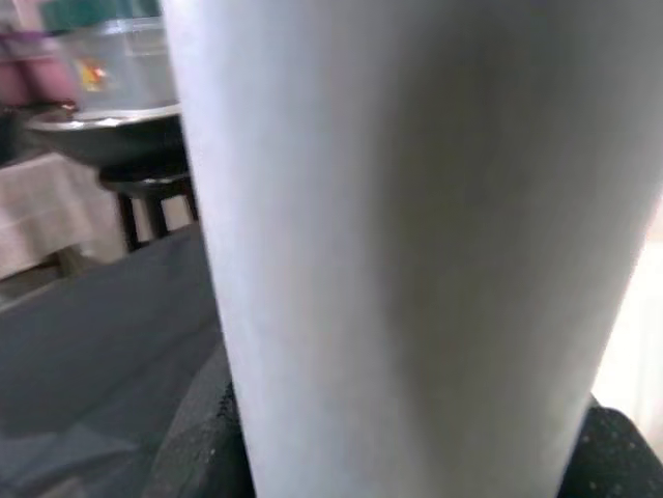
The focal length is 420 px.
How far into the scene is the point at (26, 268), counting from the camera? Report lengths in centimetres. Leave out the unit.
70.9
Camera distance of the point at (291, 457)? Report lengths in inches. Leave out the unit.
2.4
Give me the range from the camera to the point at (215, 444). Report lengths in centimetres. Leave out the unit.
6.1
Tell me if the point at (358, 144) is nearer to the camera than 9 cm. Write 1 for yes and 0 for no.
1
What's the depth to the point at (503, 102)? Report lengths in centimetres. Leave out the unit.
4.1
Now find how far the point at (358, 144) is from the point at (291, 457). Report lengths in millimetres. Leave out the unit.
47
